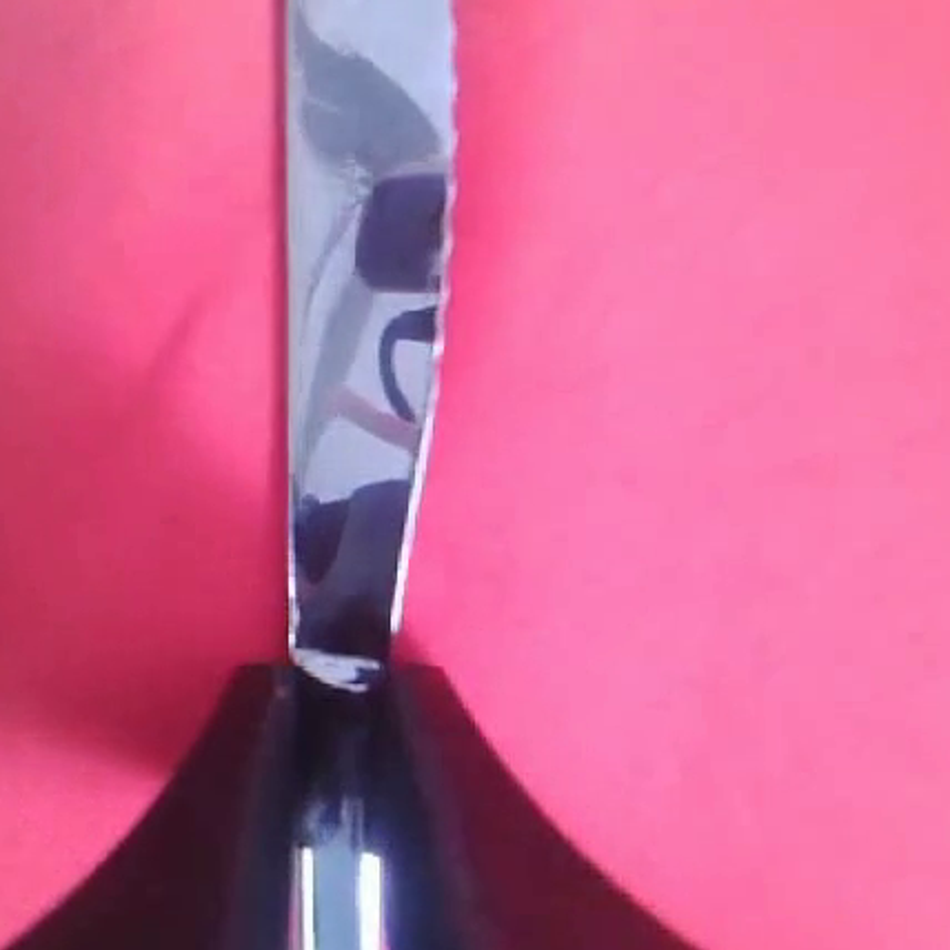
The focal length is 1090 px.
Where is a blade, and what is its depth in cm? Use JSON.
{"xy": [369, 16], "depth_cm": 10.2}
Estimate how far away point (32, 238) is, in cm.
11.1
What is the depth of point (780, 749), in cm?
11.9
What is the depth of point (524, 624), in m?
0.117
